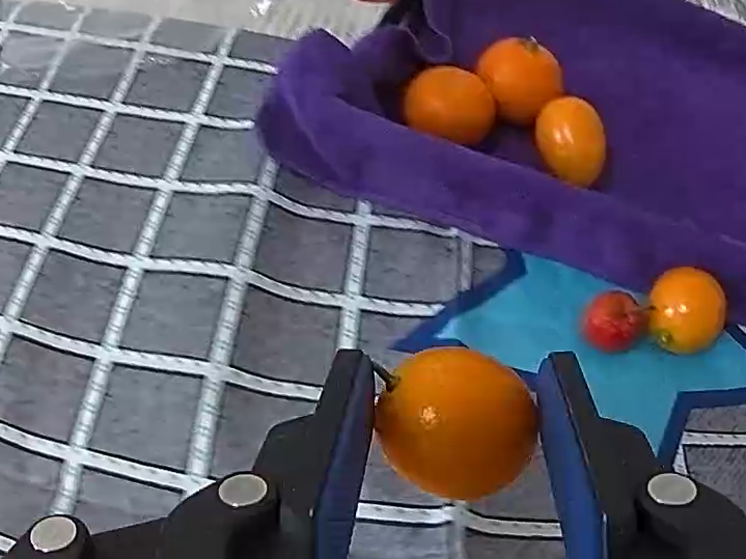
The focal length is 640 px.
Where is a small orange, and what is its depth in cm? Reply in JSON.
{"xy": [458, 421], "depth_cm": 9.9}
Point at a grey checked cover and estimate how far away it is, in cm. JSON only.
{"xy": [51, 234], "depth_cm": 21.6}
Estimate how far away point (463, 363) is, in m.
0.10
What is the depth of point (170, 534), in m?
0.06
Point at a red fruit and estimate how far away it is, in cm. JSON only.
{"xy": [611, 319], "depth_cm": 23.0}
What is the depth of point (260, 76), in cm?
29.3
